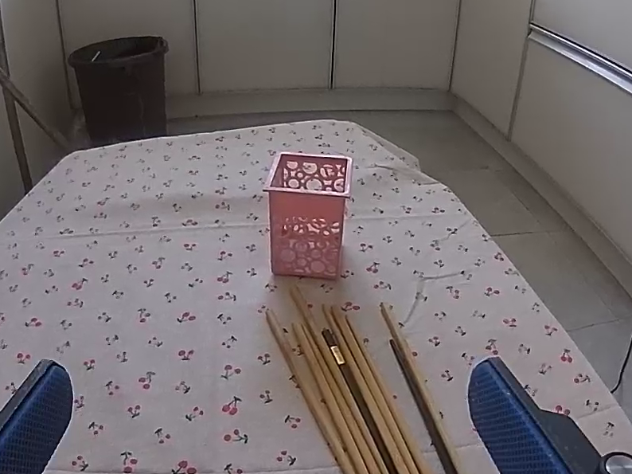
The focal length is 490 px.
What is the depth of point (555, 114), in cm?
97.1
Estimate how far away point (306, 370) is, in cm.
39.1
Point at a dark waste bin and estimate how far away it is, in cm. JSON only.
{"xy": [120, 74], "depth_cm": 108.0}
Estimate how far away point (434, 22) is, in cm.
136.4
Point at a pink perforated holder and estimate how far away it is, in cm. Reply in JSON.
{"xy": [310, 239], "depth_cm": 45.9}
